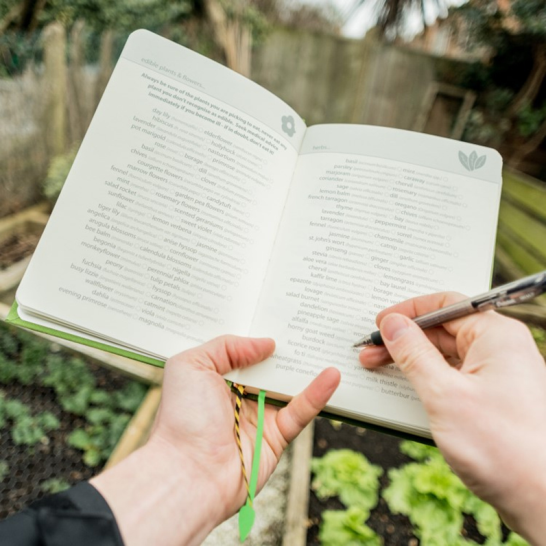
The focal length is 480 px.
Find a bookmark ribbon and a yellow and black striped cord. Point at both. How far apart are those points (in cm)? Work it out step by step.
Bookmark ribbon: at (253, 484), depth ≈ 29.2 cm
Yellow and black striped cord: at (237, 433), depth ≈ 29.7 cm
Gap across the image ≈ 3.1 cm
Depth gap = 29.7 - 29.2 = 0.5 cm
Total distance = sqrt(gap across the image^2 + depth gap^2) = sqrt(3.1^2 + 0.5^2) = 3.1 cm
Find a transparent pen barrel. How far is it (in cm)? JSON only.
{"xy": [445, 314], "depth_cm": 27.7}
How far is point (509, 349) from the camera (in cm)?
25.5
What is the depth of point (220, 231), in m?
0.31
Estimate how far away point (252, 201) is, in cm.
31.9
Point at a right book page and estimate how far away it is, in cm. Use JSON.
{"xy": [371, 256], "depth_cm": 31.3}
